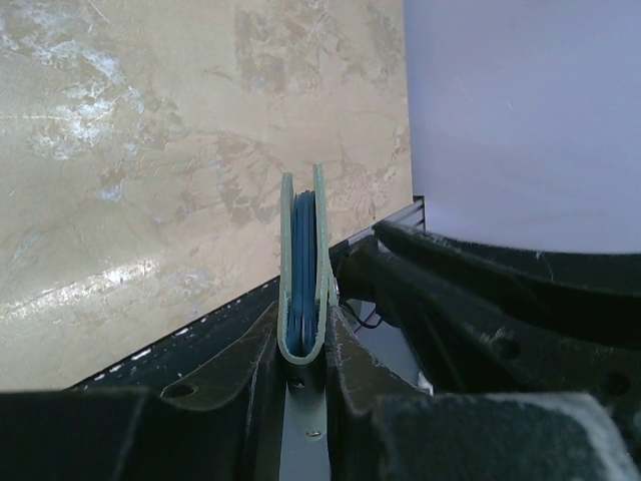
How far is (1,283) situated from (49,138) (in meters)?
0.107

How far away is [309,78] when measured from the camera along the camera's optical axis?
496 millimetres

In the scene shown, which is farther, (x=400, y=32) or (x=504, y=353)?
(x=400, y=32)

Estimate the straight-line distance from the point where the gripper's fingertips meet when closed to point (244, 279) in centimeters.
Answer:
30.8

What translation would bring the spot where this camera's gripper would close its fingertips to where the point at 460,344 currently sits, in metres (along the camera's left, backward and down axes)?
(-0.061, -0.005, 0.015)

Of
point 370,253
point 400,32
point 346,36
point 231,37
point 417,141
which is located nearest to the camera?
point 370,253

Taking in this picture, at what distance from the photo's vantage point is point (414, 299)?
169 mm

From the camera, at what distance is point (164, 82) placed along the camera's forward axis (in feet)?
1.132

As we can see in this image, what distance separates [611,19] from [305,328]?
66.4 cm

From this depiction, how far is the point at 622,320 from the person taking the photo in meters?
0.132

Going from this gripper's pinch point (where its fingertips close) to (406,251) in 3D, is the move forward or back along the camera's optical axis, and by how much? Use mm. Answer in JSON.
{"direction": "forward", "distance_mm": 38}

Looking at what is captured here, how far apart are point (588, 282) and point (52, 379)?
356mm

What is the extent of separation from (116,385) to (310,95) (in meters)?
0.390

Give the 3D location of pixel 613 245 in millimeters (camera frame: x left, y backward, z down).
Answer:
(-459, -618, 2)

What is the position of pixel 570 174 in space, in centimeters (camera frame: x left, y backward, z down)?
(-39.0, -61.9, -11.0)

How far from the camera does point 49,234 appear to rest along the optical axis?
11.29 inches

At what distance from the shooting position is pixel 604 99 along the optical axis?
1.844 feet

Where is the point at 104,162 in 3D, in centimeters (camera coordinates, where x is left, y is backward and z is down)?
(17.9, -31.2, -6.5)

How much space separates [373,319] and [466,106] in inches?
15.84

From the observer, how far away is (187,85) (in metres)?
0.363

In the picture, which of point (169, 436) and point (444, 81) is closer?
point (169, 436)

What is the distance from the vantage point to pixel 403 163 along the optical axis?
722 mm

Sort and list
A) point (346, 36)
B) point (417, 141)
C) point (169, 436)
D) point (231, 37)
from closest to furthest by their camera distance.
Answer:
point (169, 436)
point (231, 37)
point (346, 36)
point (417, 141)

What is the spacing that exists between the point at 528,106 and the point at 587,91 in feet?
0.263

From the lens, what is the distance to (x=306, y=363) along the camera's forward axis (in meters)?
0.109

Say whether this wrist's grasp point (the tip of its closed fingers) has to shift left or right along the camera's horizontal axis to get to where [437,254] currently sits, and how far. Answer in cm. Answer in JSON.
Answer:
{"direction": "right", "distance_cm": 5.7}

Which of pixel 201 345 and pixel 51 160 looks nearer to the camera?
pixel 51 160
